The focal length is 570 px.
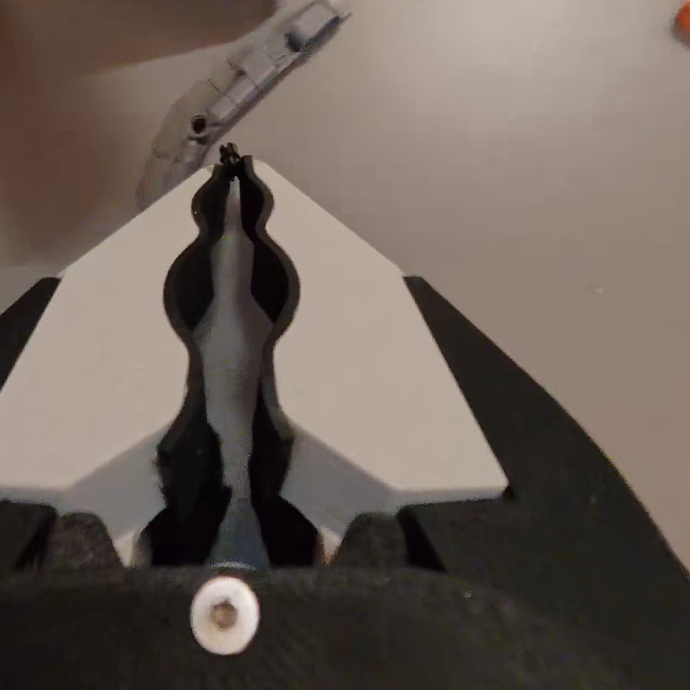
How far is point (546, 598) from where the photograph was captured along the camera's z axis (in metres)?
0.07

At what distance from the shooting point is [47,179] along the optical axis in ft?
0.52

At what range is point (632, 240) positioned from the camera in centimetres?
15.8

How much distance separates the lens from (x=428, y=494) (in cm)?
7.2

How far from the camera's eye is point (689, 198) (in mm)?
157

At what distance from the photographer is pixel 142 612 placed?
53 millimetres

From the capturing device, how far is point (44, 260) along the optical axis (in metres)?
0.16

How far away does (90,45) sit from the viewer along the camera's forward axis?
0.16 m
